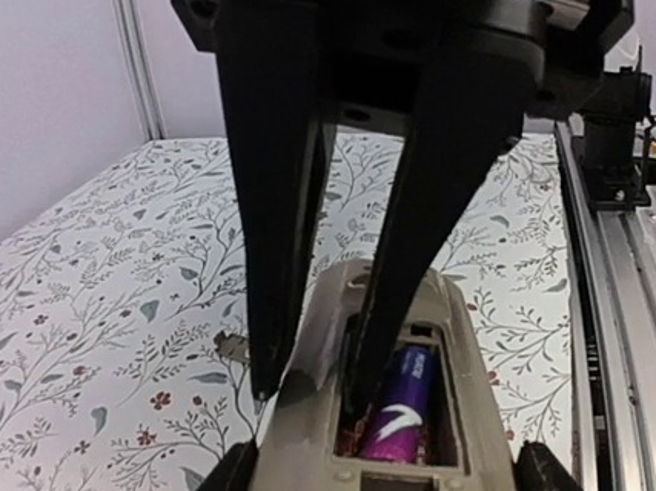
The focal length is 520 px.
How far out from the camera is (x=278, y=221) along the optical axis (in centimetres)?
9.4

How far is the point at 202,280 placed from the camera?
0.491m

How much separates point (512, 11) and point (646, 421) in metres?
0.283

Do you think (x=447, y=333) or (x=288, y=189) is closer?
(x=288, y=189)

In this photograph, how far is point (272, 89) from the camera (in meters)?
0.089

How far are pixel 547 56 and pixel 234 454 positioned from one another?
106 mm

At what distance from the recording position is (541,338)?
350 millimetres

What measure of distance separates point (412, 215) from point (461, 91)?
0.077 feet

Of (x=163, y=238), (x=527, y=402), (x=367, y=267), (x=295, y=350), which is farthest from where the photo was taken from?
(x=163, y=238)

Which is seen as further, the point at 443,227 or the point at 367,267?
the point at 367,267

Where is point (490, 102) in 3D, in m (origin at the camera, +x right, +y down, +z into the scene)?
(0.028, -0.025, 0.086)

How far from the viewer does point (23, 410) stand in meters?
0.360

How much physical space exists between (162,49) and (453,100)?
935 millimetres

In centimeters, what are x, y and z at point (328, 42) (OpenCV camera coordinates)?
(0.0, -3.8, 9.4)

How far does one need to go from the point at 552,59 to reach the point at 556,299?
1.046 feet

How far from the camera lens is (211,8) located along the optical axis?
98 millimetres

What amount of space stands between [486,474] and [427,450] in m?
0.016

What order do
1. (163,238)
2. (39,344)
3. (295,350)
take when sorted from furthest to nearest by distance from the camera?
(163,238) → (39,344) → (295,350)

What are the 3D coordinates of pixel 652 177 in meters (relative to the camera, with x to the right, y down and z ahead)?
(0.370, -0.074, 0.516)

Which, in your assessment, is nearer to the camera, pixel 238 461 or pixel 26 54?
pixel 238 461

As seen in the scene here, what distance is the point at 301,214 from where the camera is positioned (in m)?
0.096

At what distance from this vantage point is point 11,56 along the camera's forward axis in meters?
0.646

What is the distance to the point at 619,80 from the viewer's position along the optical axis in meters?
0.445
